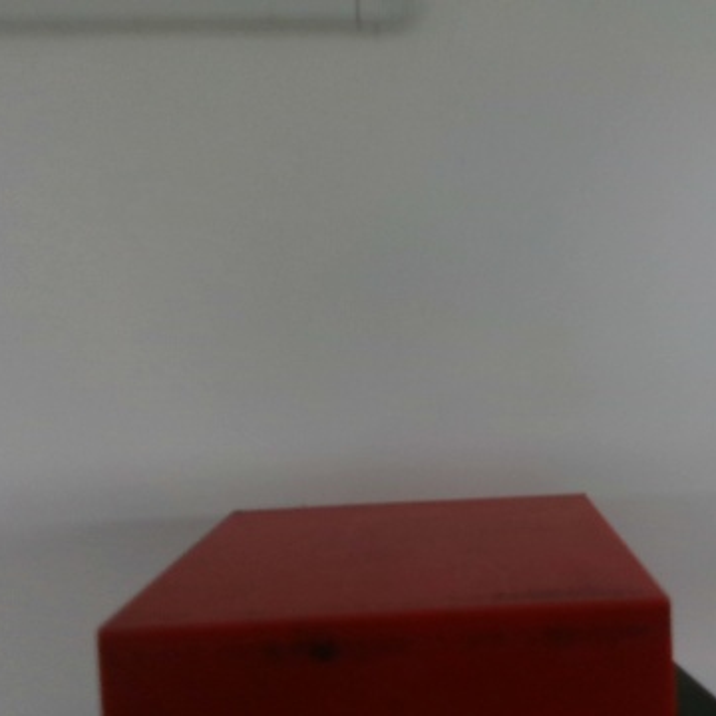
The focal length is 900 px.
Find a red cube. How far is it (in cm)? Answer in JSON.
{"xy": [388, 609], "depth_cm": 9.6}
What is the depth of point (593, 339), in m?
0.152
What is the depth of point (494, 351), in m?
0.153
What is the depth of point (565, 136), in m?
0.151
